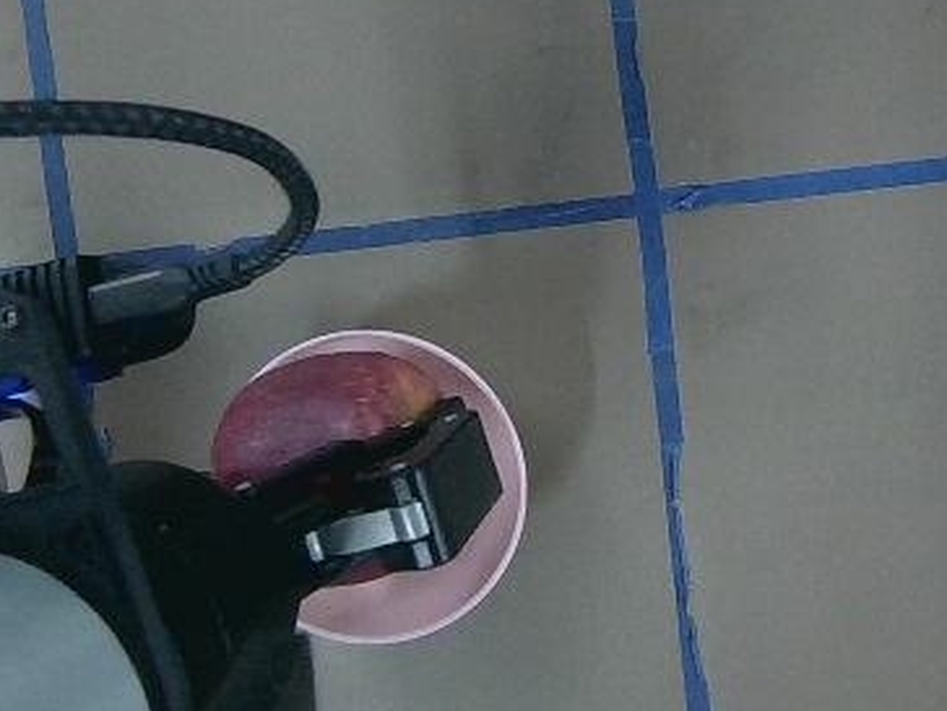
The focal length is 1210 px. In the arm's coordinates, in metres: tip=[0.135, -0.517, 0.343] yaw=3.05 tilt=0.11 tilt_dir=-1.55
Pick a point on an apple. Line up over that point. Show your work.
Apple: at (310, 404)
Where the gripper would land: (633, 360)
Gap right in the image ≈ -0.110 m
Gap up in the image ≈ -0.002 m
Image right, in the arm's axes = (cos(yaw), sin(yaw)) = (cos(3.05), sin(3.05)) = (-0.996, 0.091)
Image up, in the arm's axes = (-sin(yaw), cos(yaw)) = (-0.091, -0.996)
Move = gap right · image right + gap up · image up = -0.110 · (-0.996, 0.091) + (-0.002) · (-0.091, -0.996) = (0.110, -0.008) m
Target = tip + move = (0.135, -0.517) + (0.110, -0.008) = (0.245, -0.525) m
Length of the move = √(0.110² + (-0.008)²) = 0.110 m
Lined up before the move (within 0.02 m)? 0.110 ≥ 0.02, so no
